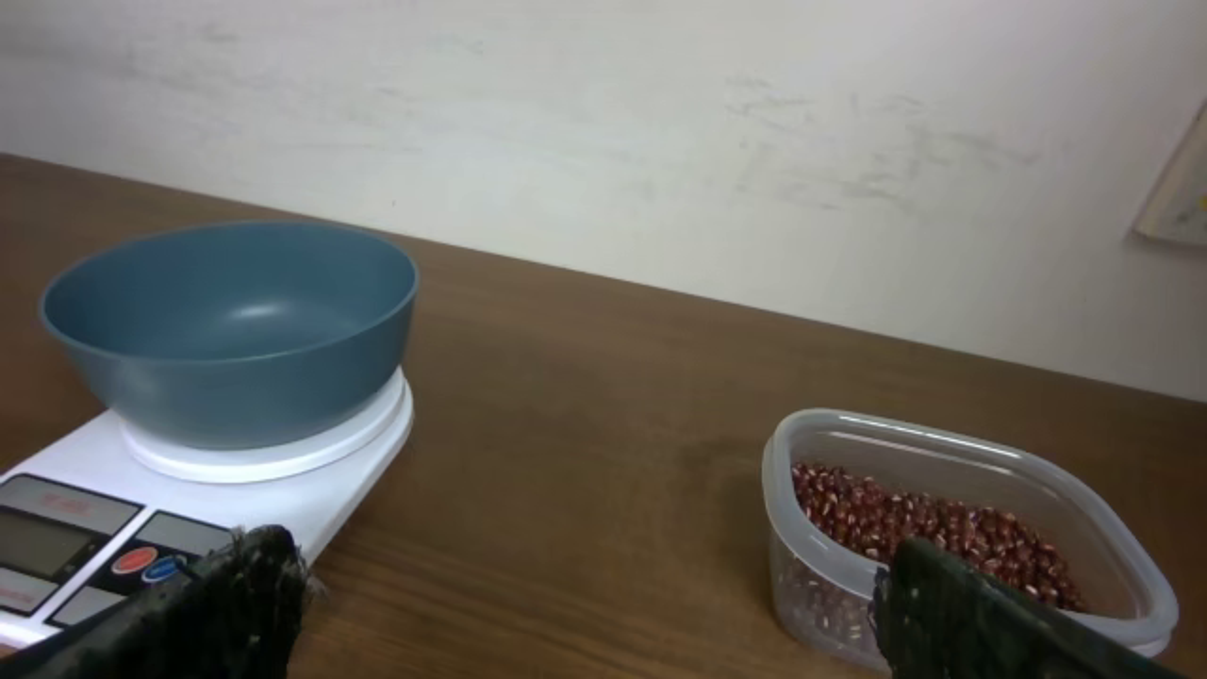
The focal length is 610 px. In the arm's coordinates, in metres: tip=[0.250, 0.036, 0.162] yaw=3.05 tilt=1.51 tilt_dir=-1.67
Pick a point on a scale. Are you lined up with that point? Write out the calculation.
Scale: pixel (123, 502)
Spot straight below the gripper: below the picture
Offset right in the picture ~ -0.205 m
Offset up in the picture ~ 0.142 m
Picture right, in the arm's axes = (cos(yaw), sin(yaw)) = (cos(3.05), sin(3.05)) = (-0.996, 0.091)
Picture up, in the arm's axes = (-sin(yaw), cos(yaw)) = (-0.091, -0.996)
Move = offset right * picture right + offset up * picture up = -0.205 * (-0.996, 0.091) + 0.142 * (-0.091, -0.996) = (0.191, -0.160) m
Target = tip + move = (0.250, 0.036) + (0.191, -0.160) = (0.441, -0.124) m
Length of the move = sqrt(0.191**2 + (-0.160)**2) = 0.249 m
Lined up (within 0.02 m)? 0.249 >= 0.02, so no
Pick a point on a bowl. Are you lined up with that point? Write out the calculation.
Bowl: pixel (229, 323)
Spot straight below the gripper: below the picture
Offset right in the picture ~ -0.217 m
Offset up in the picture ~ 0.266 m
Picture right, in the arm's axes = (cos(yaw), sin(yaw)) = (cos(3.05), sin(3.05)) = (-0.996, 0.091)
Picture up, in the arm's axes = (-sin(yaw), cos(yaw)) = (-0.091, -0.996)
Move = offset right * picture right + offset up * picture up = -0.217 * (-0.996, 0.091) + 0.266 * (-0.091, -0.996) = (0.192, -0.285) m
Target = tip + move = (0.250, 0.036) + (0.192, -0.285) = (0.442, -0.249) m
Length of the move = sqrt(0.192**2 + (-0.285)**2) = 0.344 m
Lined up (within 0.02 m)? 0.344 >= 0.02, so no
